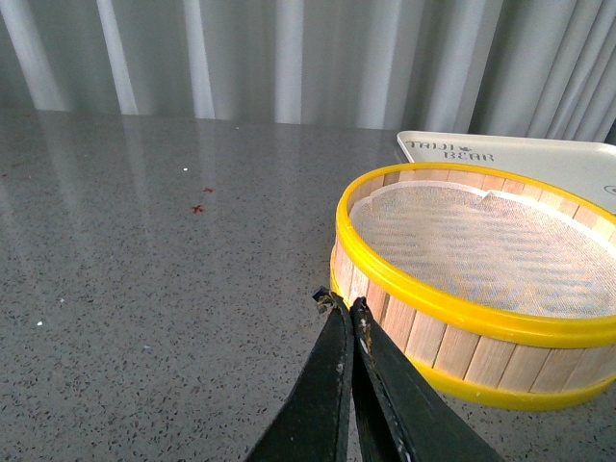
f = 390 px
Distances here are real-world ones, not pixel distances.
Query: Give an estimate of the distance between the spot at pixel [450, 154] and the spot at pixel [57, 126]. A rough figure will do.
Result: roughly 66 cm
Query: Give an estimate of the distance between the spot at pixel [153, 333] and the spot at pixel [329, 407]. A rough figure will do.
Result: roughly 22 cm
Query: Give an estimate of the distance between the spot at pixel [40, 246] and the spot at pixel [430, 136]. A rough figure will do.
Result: roughly 59 cm
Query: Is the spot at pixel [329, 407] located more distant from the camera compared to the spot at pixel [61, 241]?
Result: no
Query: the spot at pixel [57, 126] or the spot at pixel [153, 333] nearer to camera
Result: the spot at pixel [153, 333]
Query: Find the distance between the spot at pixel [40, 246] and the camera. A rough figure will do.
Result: roughly 34 cm
